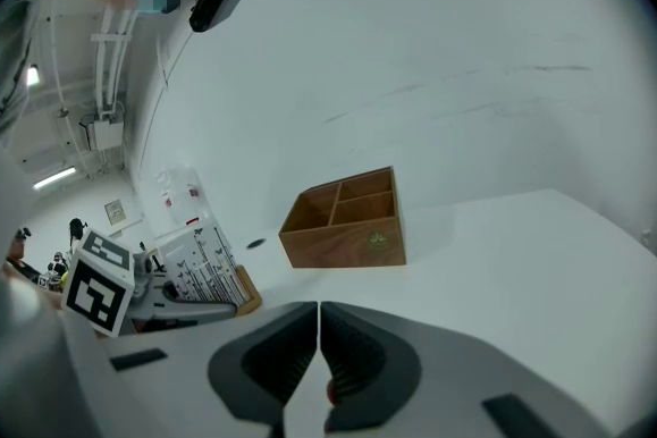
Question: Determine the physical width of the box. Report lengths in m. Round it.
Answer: 0.19

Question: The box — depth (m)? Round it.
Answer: 0.23

